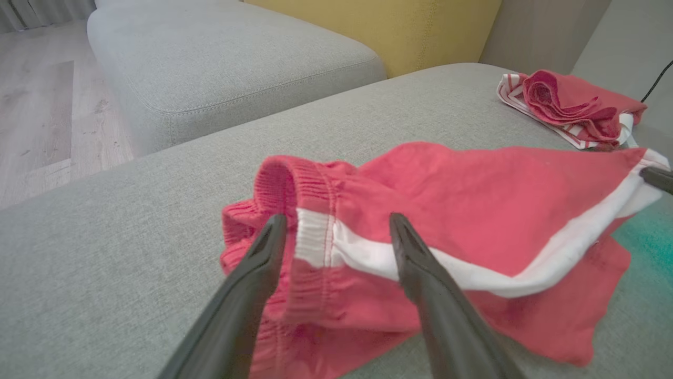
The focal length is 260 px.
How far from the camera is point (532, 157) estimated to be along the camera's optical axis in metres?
0.160

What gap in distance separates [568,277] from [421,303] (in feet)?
0.454

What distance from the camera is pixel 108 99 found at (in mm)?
1125

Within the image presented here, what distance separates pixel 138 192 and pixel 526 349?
11.92 inches

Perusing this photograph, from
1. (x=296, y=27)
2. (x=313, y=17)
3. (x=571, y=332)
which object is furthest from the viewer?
(x=313, y=17)

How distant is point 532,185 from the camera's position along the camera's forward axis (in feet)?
0.488

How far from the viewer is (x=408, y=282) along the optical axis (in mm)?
83

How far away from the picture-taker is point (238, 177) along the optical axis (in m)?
0.229

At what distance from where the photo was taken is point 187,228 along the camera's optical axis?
187 mm

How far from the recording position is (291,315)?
101mm

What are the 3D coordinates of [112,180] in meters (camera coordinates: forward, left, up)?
(0.239, 0.214, 0.019)

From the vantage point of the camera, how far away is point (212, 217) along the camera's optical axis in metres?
0.194

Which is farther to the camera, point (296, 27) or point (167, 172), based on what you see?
point (296, 27)

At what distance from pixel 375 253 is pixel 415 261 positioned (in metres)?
0.026

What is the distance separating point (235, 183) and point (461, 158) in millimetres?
176

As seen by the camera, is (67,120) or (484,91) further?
(67,120)

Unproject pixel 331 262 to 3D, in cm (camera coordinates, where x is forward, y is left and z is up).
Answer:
(10.4, 0.2, -2.5)
